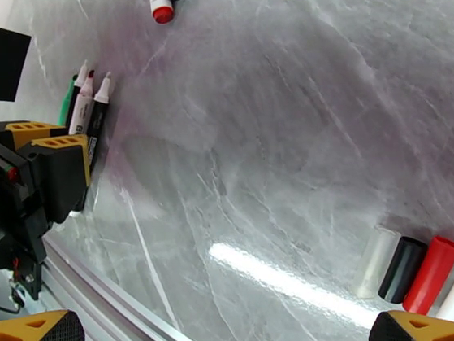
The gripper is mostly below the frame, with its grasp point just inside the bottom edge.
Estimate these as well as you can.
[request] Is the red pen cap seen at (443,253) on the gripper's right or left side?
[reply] right
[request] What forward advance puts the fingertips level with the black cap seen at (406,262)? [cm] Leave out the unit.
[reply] 4.6
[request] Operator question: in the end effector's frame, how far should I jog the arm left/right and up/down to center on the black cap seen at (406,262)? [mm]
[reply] 83 right, 20 down
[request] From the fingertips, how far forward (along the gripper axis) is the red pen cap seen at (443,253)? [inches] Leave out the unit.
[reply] 1.5
